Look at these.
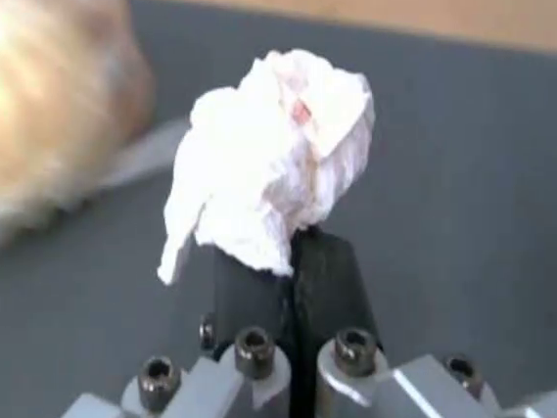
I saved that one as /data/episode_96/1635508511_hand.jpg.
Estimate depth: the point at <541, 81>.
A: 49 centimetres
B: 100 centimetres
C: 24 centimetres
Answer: C
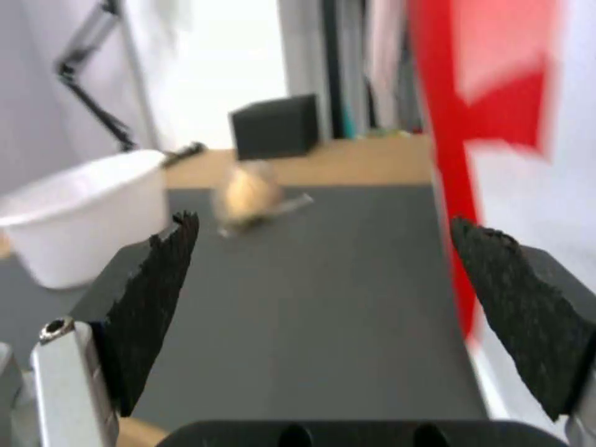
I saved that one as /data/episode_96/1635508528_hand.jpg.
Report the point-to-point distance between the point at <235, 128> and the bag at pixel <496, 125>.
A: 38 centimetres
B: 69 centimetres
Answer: B
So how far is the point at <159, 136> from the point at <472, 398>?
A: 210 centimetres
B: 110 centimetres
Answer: B
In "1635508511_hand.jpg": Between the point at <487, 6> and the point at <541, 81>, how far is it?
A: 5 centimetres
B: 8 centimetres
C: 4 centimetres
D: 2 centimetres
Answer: A
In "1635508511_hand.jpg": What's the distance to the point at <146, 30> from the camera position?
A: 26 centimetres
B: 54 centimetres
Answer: A
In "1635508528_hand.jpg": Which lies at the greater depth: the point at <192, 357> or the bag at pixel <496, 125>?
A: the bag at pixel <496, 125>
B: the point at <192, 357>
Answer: B
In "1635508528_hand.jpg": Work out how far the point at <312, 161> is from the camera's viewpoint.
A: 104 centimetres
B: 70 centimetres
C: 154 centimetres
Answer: B
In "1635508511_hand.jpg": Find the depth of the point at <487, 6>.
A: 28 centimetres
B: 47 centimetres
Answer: A
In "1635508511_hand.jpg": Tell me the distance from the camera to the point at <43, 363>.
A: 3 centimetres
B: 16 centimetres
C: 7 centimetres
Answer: B
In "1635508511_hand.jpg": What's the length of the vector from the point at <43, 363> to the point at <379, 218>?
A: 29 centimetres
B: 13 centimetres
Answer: B
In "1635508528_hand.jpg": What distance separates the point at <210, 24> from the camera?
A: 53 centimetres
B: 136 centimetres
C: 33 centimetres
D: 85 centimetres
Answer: D
